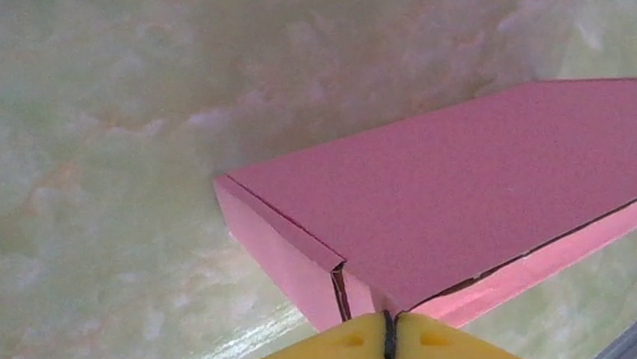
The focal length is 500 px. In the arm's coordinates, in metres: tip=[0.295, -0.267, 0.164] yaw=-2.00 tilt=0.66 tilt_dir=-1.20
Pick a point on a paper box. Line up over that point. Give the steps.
Paper box: at (441, 212)
Going straight down, the gripper lands at: (356, 285)
Offset right in the picture ≈ 0.031 m
Offset up in the picture ≈ 0.012 m
Picture right, in the arm's axes = (cos(yaw), sin(yaw)) = (cos(-2.00), sin(-2.00)) = (-0.416, -0.909)
Picture up, in the arm's axes = (-sin(yaw), cos(yaw)) = (0.909, -0.416)
Move = offset right × picture right + offset up × picture up = 0.031 × (-0.416, -0.909) + 0.012 × (0.909, -0.416) = (-0.002, -0.033) m
Target = tip + move = (0.295, -0.267) + (-0.002, -0.033) = (0.293, -0.300) m
Distance to move = √((-0.002)² + (-0.033)²) = 0.033 m
Lined up before moving (within 0.02 m)? 0.033 ≥ 0.02, so no
